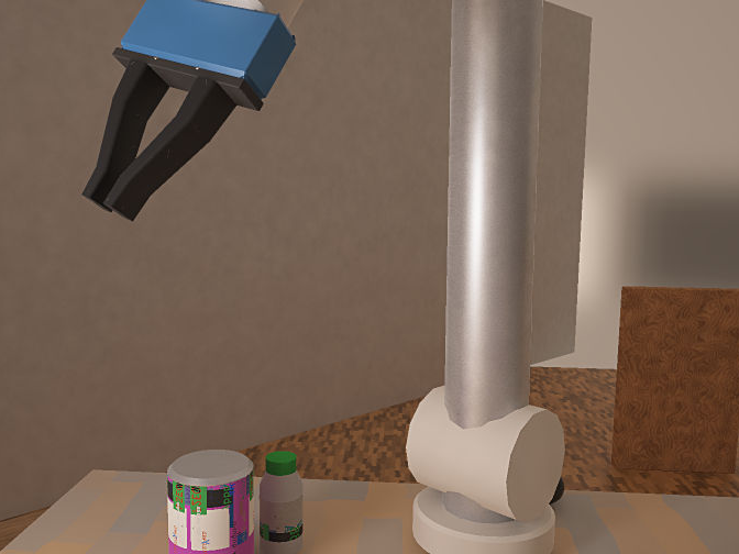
> distance camera the bottle at pixel (280,505)
66.4 cm
> How far apart are the point at (62,328) and the bottle at pixel (280,505) in real space, point to point?
227.3 cm
> For this image, is the camera closer to the point at (62,328) or not, when compared with the point at (530,455)?
No
> Find the depth of the point at (510,331).
65.0 cm
